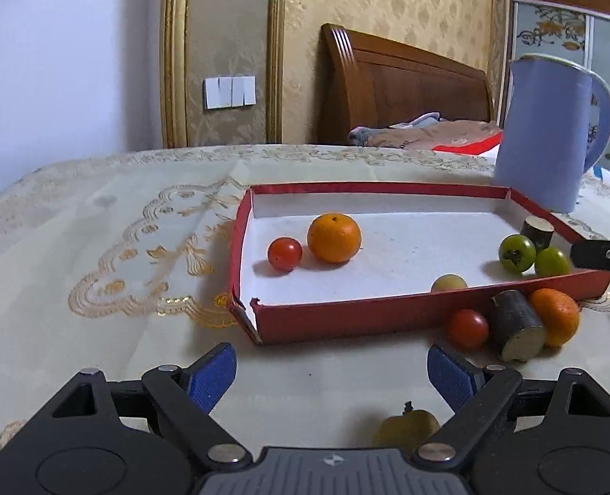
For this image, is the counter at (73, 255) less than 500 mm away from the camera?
yes
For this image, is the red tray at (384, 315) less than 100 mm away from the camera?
no
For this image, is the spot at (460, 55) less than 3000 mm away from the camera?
yes
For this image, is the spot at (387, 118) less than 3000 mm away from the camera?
yes
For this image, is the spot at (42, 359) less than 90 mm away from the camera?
no
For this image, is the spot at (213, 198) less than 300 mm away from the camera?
no
